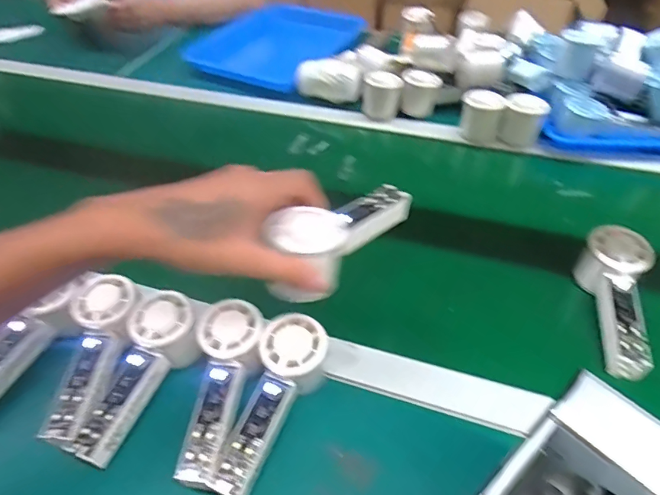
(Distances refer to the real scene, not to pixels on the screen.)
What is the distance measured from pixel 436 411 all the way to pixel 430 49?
0.587 m

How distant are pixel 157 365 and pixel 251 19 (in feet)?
3.321

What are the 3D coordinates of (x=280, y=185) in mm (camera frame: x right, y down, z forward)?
(-36, -45, 334)

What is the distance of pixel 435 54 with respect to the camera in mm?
758

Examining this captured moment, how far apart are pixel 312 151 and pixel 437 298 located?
29.0 centimetres

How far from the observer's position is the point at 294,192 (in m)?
0.350

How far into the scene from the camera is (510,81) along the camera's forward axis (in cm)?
76.8

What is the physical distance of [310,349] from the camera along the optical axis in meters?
0.386

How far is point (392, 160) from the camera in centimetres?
76.8

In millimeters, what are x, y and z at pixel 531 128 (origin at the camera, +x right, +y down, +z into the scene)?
(303, -178, 694)

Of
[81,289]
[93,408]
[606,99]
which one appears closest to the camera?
[93,408]

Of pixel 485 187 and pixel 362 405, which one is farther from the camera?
pixel 485 187

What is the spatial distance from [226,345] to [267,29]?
1.043m

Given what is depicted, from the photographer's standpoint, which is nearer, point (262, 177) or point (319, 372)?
point (262, 177)

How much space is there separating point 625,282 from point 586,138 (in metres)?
0.306

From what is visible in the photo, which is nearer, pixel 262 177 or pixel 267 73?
pixel 262 177

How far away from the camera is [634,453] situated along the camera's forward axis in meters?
0.243

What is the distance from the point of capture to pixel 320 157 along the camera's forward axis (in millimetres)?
705

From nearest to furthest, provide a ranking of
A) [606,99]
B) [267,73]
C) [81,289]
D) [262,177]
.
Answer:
1. [262,177]
2. [81,289]
3. [606,99]
4. [267,73]

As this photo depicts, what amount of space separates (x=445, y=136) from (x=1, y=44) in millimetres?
1212

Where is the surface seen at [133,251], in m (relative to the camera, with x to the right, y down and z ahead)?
(-0.126, 0.002, 0.296)

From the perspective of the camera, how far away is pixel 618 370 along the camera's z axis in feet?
1.392

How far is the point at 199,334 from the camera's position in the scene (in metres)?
0.403
